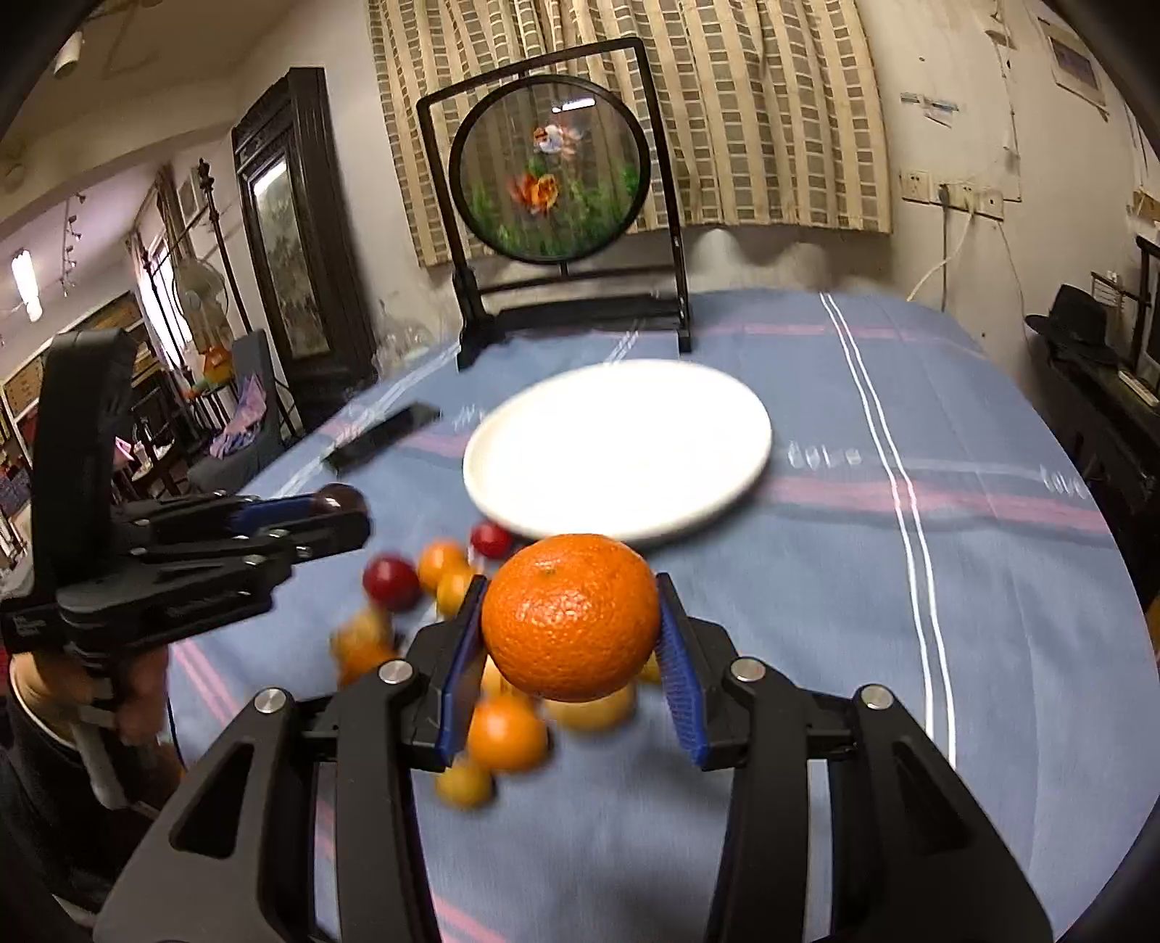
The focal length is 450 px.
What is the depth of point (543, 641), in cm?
8.8
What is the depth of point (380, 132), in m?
1.127
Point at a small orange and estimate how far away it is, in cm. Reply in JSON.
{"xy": [573, 607], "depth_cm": 9.1}
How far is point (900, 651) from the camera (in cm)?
18.0
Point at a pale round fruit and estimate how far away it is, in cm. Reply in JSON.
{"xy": [598, 715], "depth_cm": 18.1}
